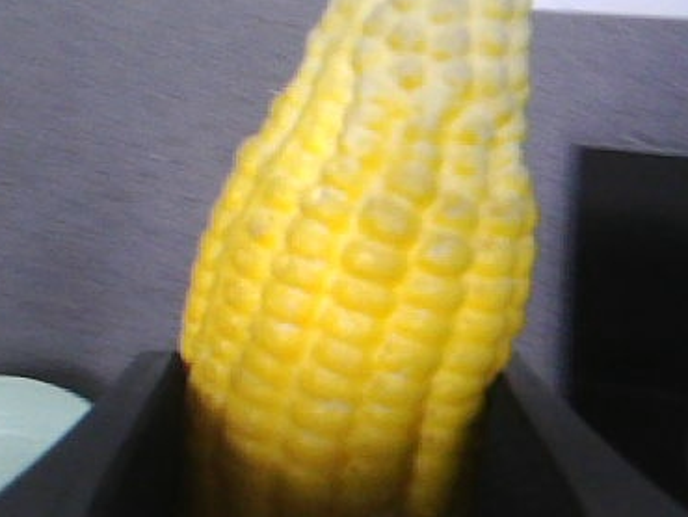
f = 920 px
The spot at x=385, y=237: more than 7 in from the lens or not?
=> no
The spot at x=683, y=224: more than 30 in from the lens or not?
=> no
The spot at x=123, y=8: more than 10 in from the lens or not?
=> yes
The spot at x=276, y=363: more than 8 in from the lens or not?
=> no
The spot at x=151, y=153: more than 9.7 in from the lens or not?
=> yes
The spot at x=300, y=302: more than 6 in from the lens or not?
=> no
